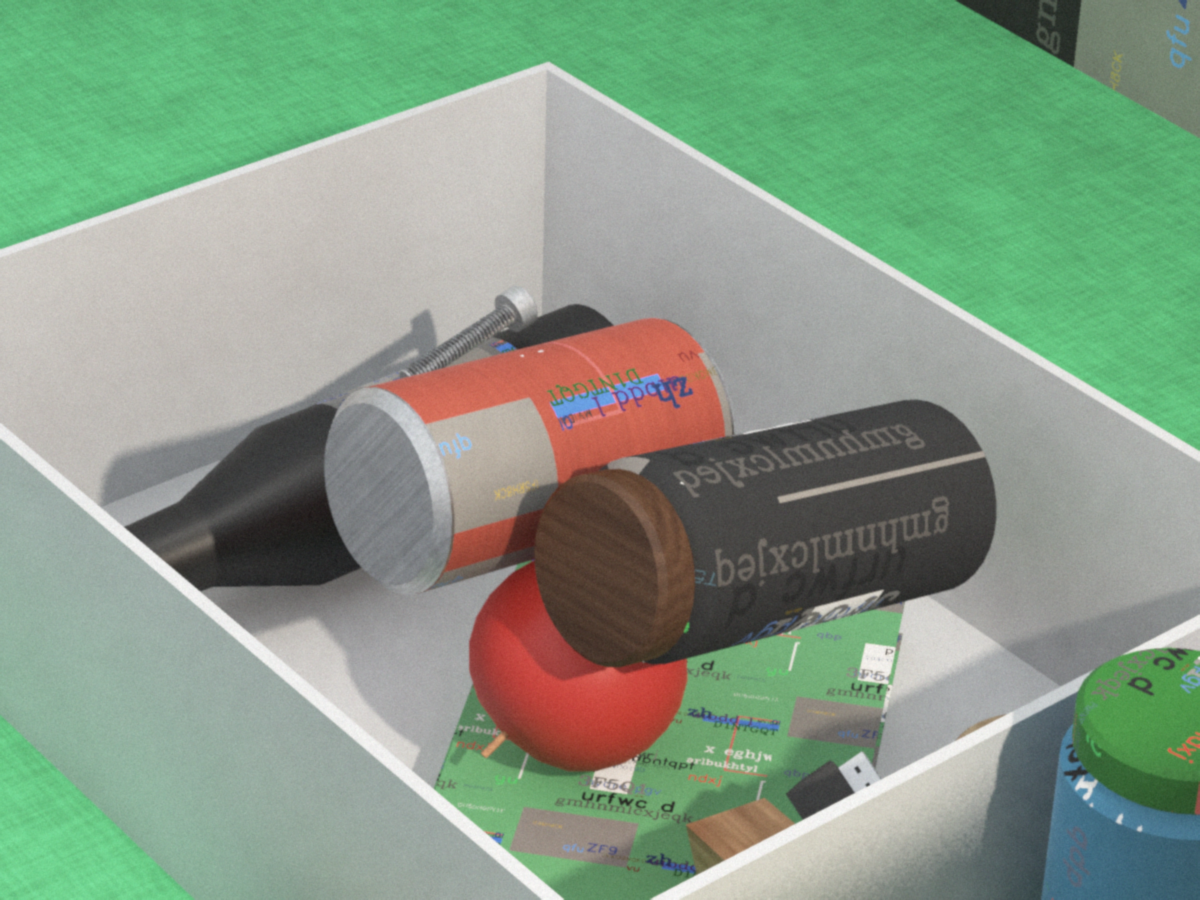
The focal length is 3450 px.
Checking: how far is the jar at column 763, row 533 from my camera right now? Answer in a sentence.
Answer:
The jar at column 763, row 533 sits about 1.04 m away.
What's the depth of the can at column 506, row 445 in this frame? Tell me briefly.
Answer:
Looks like 1.06 m.
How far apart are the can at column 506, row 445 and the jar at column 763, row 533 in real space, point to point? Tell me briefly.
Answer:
Roughly 0.09 m in a straight line.
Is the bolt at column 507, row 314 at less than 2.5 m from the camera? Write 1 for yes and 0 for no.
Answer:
1
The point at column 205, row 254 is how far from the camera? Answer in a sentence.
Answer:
It's roughly 1.24 m from the lens.
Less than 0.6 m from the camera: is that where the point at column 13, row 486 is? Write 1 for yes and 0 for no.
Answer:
0
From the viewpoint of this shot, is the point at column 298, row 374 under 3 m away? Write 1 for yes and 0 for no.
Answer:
1
